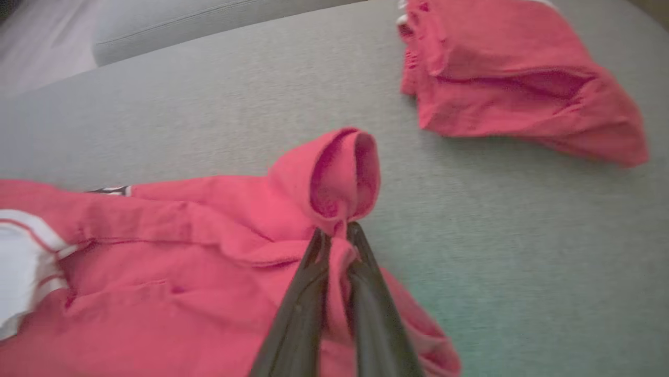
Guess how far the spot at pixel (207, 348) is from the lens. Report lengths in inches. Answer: 6.1 inches.
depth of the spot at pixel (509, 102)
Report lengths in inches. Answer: 6.3 inches.
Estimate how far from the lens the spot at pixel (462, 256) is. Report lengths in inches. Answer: 6.4 inches.
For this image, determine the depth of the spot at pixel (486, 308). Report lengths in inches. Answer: 5.9 inches.
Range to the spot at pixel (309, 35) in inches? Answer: 11.1 inches.
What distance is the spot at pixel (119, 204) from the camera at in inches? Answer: 7.6 inches.
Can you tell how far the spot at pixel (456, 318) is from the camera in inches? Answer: 6.0 inches.
